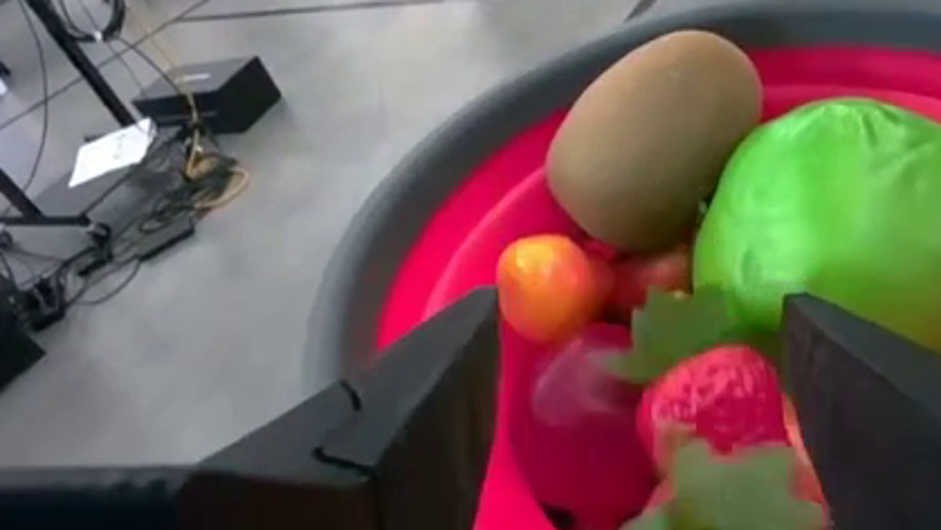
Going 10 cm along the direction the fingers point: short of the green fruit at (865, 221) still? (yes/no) no
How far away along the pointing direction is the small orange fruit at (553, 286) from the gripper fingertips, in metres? 0.080 m
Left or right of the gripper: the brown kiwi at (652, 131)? right
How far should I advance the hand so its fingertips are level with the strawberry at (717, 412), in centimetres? 2.3 cm
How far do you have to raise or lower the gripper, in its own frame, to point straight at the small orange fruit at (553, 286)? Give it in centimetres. 3.6 cm down
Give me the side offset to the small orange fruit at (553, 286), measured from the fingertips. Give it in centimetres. 1.7 cm to the left
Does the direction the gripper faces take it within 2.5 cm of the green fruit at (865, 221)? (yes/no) no
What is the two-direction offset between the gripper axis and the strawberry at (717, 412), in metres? 0.018 m to the right / 0.034 m down
